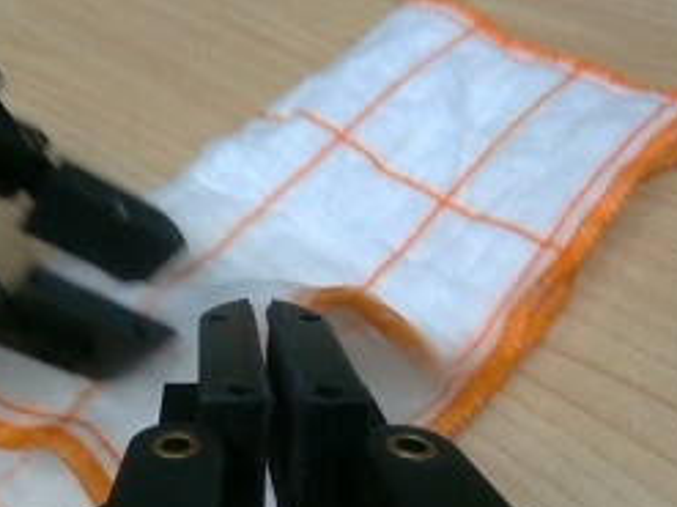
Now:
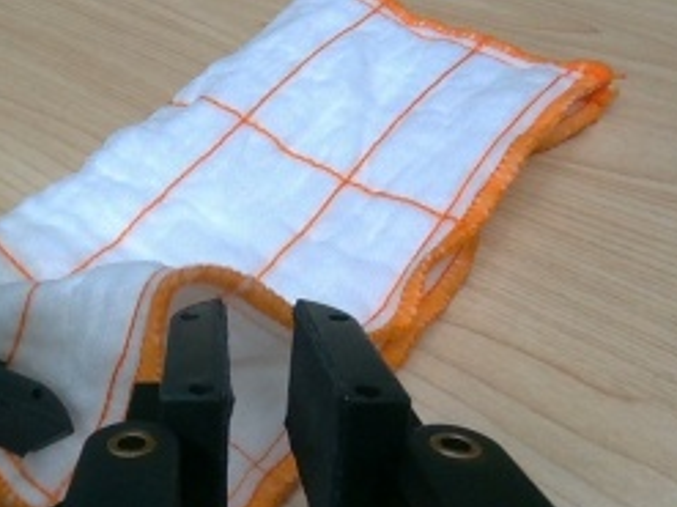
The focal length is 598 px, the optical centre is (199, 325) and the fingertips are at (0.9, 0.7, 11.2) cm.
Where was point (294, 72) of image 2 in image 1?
[390, 91]
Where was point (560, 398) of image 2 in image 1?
[664, 432]
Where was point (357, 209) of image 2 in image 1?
[456, 232]
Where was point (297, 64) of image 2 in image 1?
[393, 82]
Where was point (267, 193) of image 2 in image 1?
[365, 211]
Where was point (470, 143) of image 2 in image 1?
[574, 171]
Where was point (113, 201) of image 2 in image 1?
[213, 211]
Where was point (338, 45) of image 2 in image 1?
[435, 65]
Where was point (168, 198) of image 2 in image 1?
[267, 211]
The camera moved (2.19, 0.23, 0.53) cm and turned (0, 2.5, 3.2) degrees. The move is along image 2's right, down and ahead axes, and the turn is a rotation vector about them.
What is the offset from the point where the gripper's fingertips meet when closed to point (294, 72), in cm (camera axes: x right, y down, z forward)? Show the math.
In image 1: (390, 91)
Lens distortion: small
With the camera's turn undone = (390, 91) rotated by (0, -2.5, -3.2) degrees = (349, 84)
Disparity in x = 349 - 294 = 55 px
Pixels from centre = 349 - 199 = 150 px
Depth = (focal length · move right - pixels from centre · move ahead) / disparity = (598 · 2.19 - 150 · 0.53) / 55 = (1309.62 - 79.5) / 55 = 1230.12 / 55 = 22.4 cm
Right of the camera = (x - centre x) · depth / focal length = (294 - 199) · 22.4 / 598 = 3.6 cm
Down from the camera = (y - centre y) · depth / focal length = (72 - 325) · 22.4 / 598 = -9.5 cm
From the fingertips = (right, down, depth) - fingertips = (3.6, -9.5, 22.4) - (0.9, 0.7, 11.2) = (2.7, -10.2, 11.2) cm
Is that point where the fingertips would close? no
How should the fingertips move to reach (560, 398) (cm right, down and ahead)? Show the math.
In image 1: (664, 432)
Lens distortion: small
With the camera's turn undone = (664, 432) rotated by (0, -2.5, -3.2) degrees = (628, 404)
Disparity in x = 628 - 560 = 68 px
Pixels from centre = 628 - 199 = 429 px
Depth = (focal length · move right - pixels from centre · move ahead) / disparity = (598 · 2.19 - 429 · 0.53) / 68 = (1309.62 - 227.37) / 68 = 1082.25 / 68 = 15.9 cm
Right of the camera = (x - centre x) · depth / focal length = (560 - 199) · 15.9 / 598 = 9.6 cm
Down from the camera = (y - centre y) · depth / focal length = (398 - 325) · 15.9 / 598 = 1.9 cm
From the fingertips = (right, down, depth) - fingertips = (9.6, 1.9, 15.9) - (0.9, 0.7, 11.2) = (8.7, 1.2, 4.7) cm
Is that point where the fingertips would close? no
